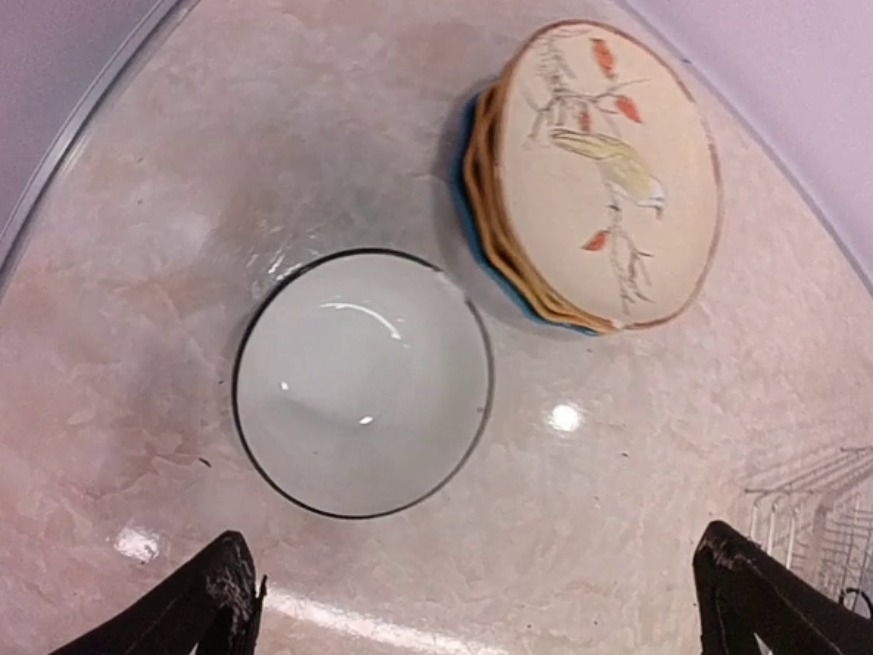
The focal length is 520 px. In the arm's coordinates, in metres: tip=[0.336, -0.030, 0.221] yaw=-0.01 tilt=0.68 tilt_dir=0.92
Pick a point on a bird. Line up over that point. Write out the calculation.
Bird: at (627, 177)
Going straight down, the gripper lands at: (325, 434)
Error right in the image ≈ 0.190 m
Error up in the image ≈ 0.149 m
Image right, in the arm's axes = (cos(yaw), sin(yaw)) = (cos(-0.01), sin(-0.01)) = (1.000, -0.010)
Image up, in the arm's axes = (-sin(yaw), cos(yaw)) = (0.010, 1.000)
Move = error right · image right + error up · image up = 0.190 · (1.000, -0.010) + 0.149 · (0.010, 1.000) = (0.191, 0.147) m
New position = tip + move = (0.336, -0.030) + (0.191, 0.147) = (0.527, 0.117) m
Length of the move = √(0.191² + 0.147²) = 0.241 m
Lined up to begin with (within 0.02 m)? 0.241 ≥ 0.02, so no
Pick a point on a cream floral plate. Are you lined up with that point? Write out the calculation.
Cream floral plate: at (607, 156)
Going straight down, the gripper lands at: (325, 434)
Error right in the image ≈ 0.171 m
Error up in the image ≈ 0.159 m
Image right, in the arm's axes = (cos(yaw), sin(yaw)) = (cos(-0.01), sin(-0.01)) = (1.000, -0.010)
Image up, in the arm's axes = (-sin(yaw), cos(yaw)) = (0.010, 1.000)
Move = error right · image right + error up · image up = 0.171 · (1.000, -0.010) + 0.159 · (0.010, 1.000) = (0.173, 0.157) m
New position = tip + move = (0.336, -0.030) + (0.173, 0.157) = (0.509, 0.127) m
Length of the move = √(0.173² + 0.157²) = 0.234 m
Lined up (within 0.02 m)? 0.234 ≥ 0.02, so no
